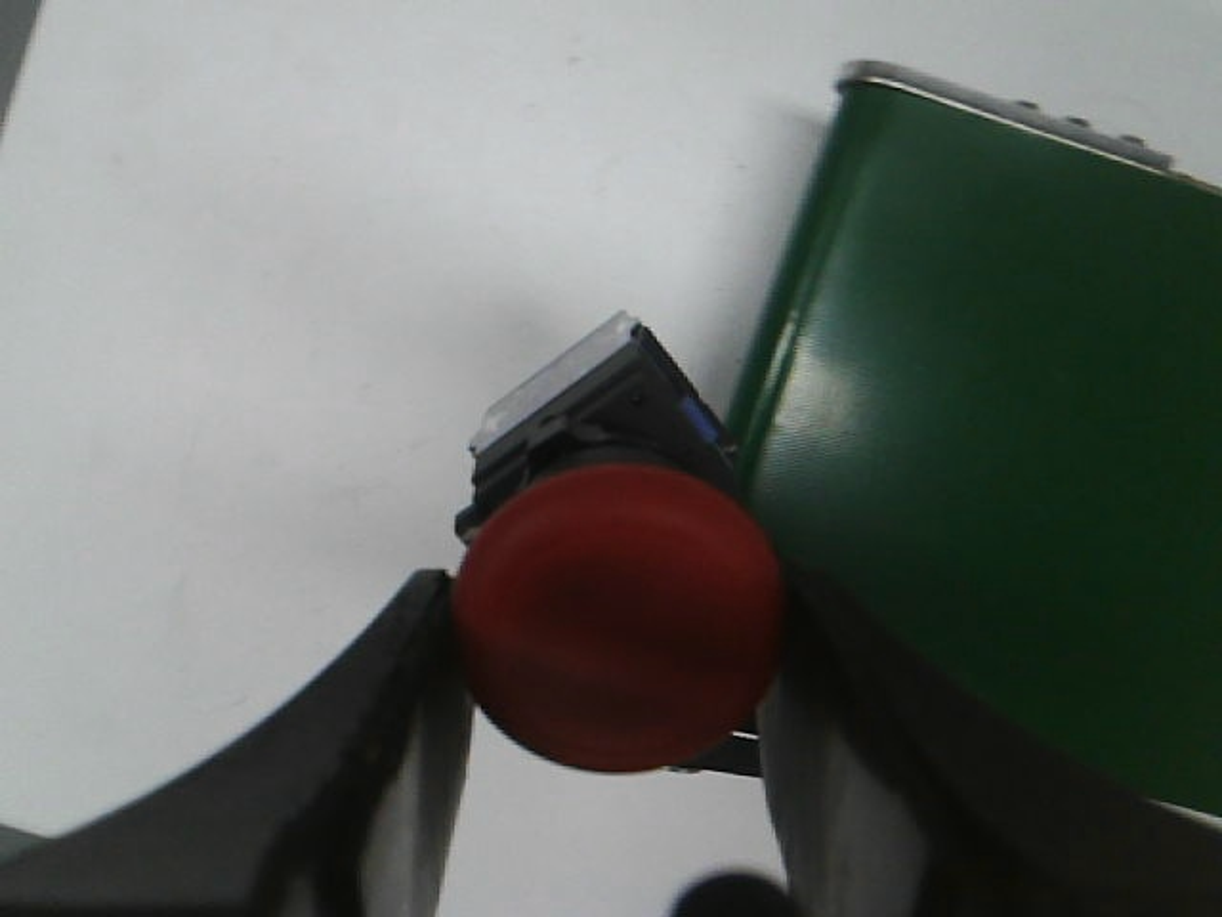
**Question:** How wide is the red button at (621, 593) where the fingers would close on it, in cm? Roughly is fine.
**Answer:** 4 cm

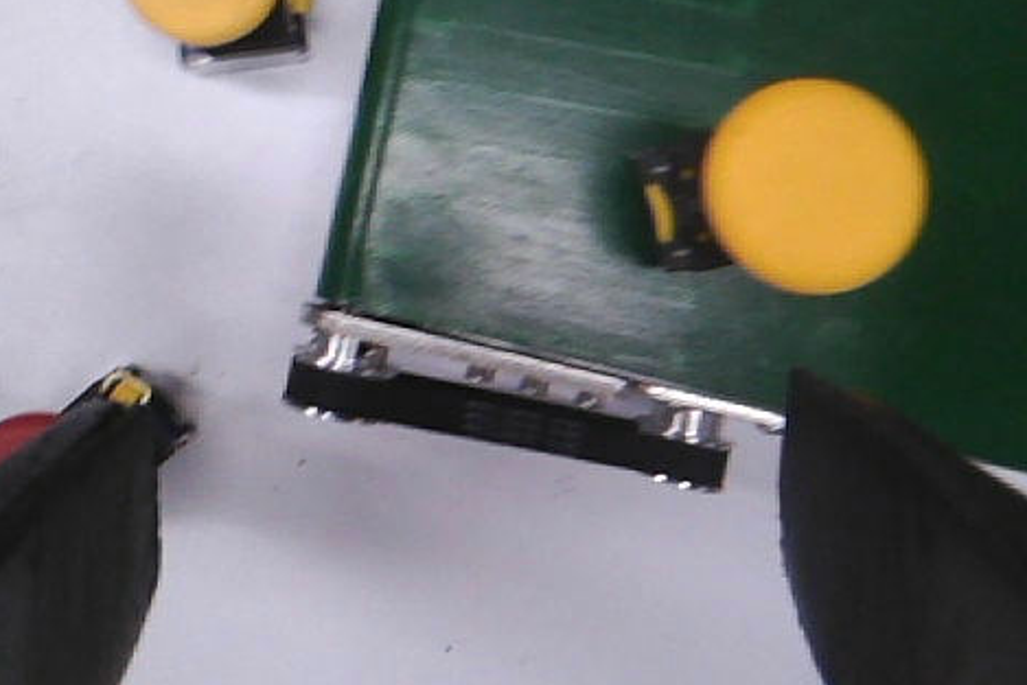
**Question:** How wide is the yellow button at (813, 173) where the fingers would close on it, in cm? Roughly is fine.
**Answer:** 4 cm

